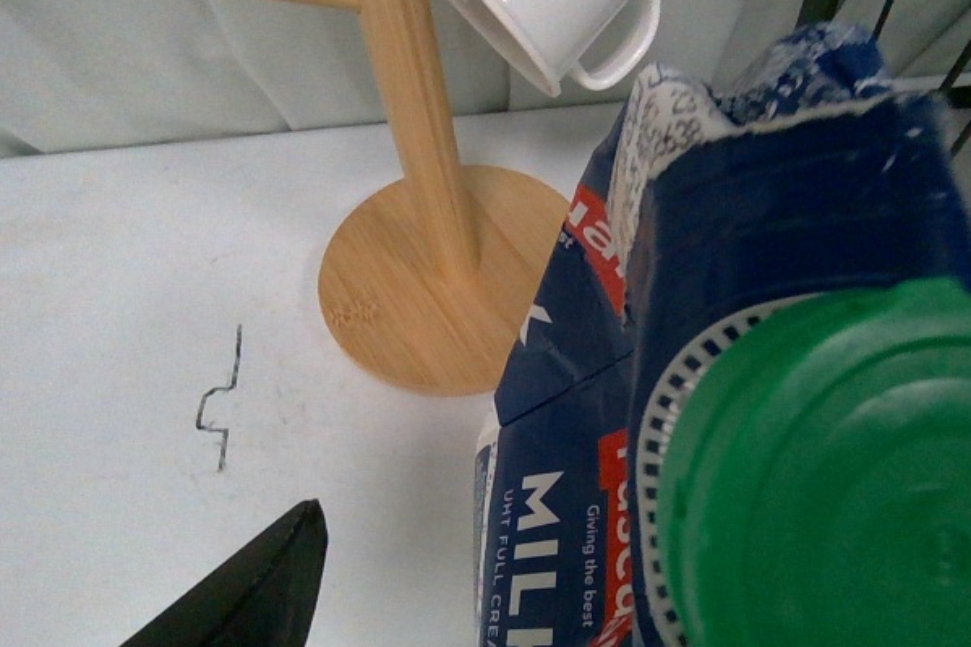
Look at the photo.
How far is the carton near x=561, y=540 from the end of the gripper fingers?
1.9 cm
